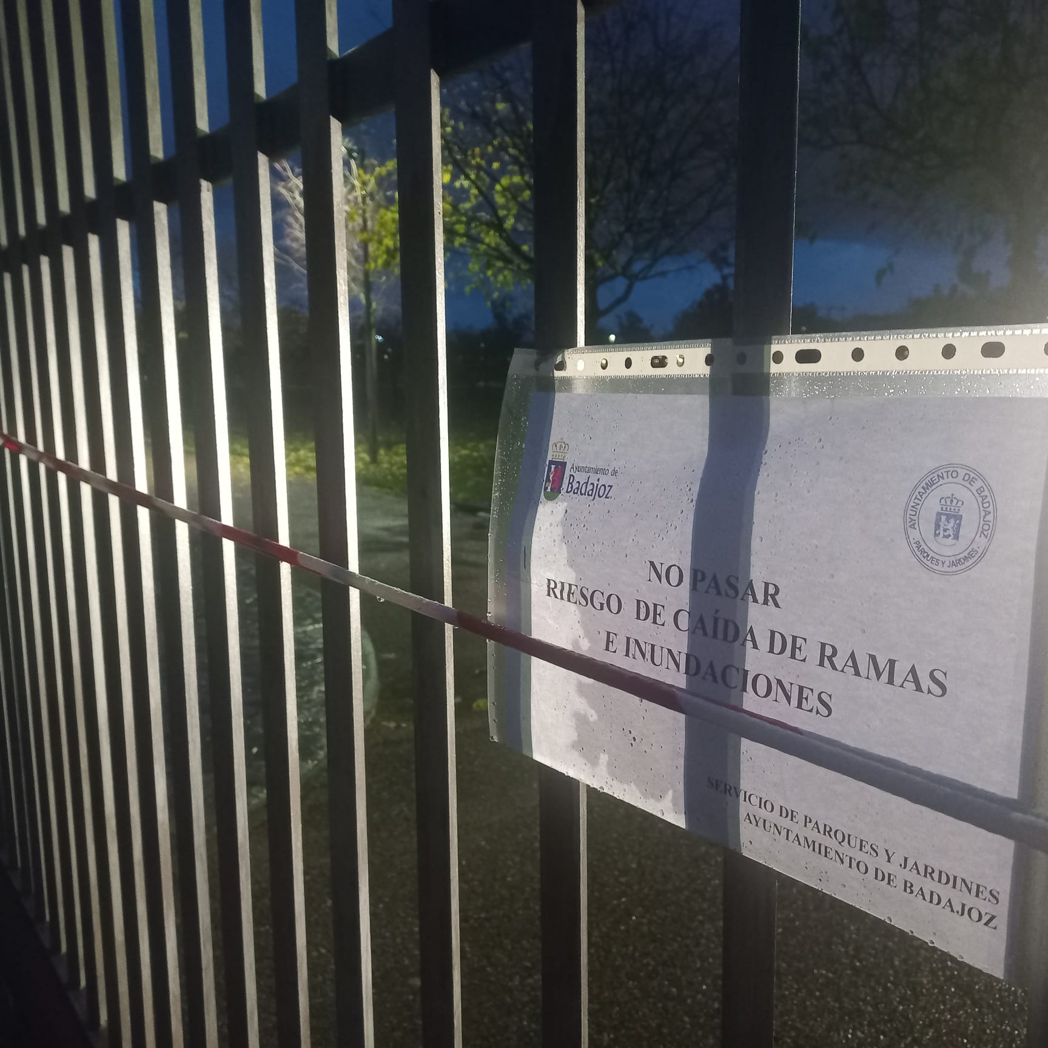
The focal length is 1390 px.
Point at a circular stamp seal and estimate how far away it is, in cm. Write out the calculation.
Pixel: (951, 519)
Opposite edges: (941, 574), (958, 466)
Size in the image = √((958 − 941)² + (574 − 466)²) = 109 px
Real size ≈ 4.1 cm
Distance = focal length × real size / size in the image = 1390 × 4.1 / 109 = 52.3 cm
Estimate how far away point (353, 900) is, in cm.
55.0
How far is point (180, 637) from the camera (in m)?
0.573
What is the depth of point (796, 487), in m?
0.520
